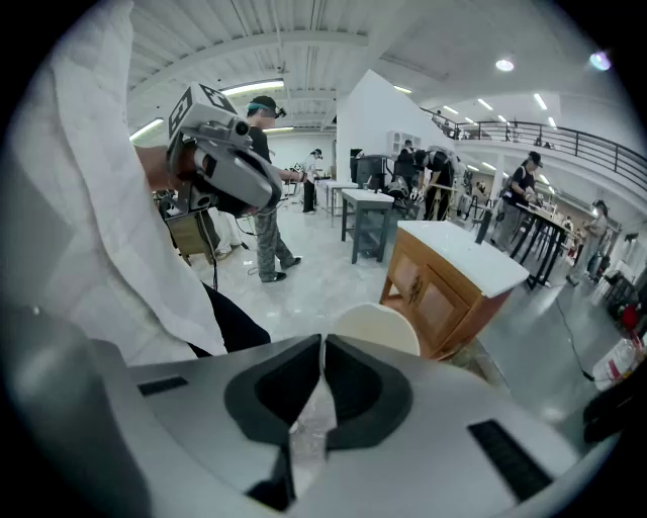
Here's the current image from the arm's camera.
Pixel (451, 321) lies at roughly 0.48 m from the camera.
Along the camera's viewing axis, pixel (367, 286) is 1.52 m out.
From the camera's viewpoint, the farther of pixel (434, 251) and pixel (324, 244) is pixel (324, 244).
